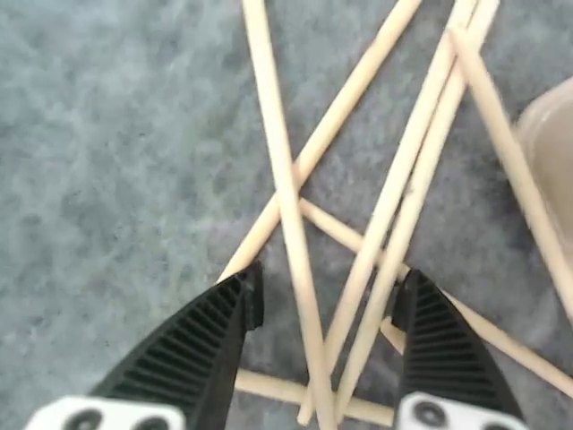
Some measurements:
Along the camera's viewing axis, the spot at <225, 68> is 12 centimetres out.
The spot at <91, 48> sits 11 centimetres from the camera.
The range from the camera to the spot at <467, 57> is 12 centimetres.
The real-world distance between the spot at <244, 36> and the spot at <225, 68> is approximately 1 centimetre.
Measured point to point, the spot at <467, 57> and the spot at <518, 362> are 10 centimetres apart.
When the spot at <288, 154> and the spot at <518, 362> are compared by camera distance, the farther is the spot at <518, 362>.
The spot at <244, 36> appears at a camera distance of 12 centimetres.
